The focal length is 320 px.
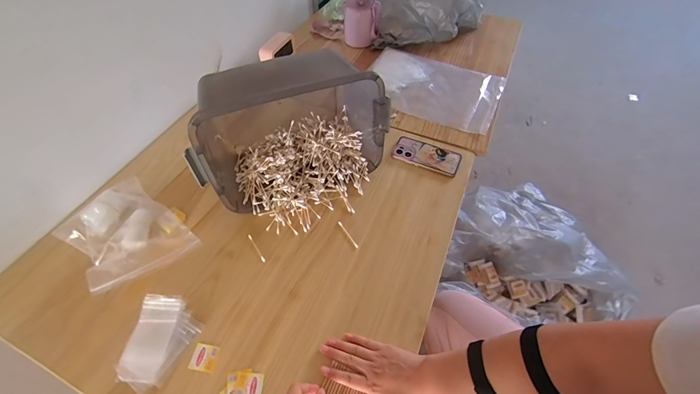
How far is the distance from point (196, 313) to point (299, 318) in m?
0.18

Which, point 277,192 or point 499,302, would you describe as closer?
point 277,192

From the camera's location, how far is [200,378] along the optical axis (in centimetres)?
50.6

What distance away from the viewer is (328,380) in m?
0.50

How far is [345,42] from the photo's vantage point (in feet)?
3.81

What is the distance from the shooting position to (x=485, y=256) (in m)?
1.01

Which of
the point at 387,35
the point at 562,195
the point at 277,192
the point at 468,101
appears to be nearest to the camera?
the point at 277,192

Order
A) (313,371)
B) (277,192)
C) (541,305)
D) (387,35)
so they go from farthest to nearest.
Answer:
1. (387,35)
2. (541,305)
3. (277,192)
4. (313,371)

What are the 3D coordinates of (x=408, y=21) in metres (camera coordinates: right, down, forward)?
(0.206, -0.614, 1.107)

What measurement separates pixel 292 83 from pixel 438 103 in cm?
48.7

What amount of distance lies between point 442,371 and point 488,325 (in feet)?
0.59

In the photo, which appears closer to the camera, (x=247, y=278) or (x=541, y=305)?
(x=247, y=278)

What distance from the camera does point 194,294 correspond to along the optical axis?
0.57 meters

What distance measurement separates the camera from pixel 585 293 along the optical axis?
3.341 feet

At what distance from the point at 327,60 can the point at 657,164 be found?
1531 millimetres

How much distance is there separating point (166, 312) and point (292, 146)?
418mm

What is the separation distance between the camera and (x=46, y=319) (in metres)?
0.55

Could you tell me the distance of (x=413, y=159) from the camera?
771 mm

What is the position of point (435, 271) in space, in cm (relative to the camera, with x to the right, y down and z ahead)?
(16.1, 14.1, 59.5)

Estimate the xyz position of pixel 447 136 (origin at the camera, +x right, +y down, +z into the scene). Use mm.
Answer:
(256, -160, 833)

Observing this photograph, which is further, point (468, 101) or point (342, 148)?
point (468, 101)

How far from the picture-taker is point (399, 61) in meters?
1.03

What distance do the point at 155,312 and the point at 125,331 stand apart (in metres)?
0.05
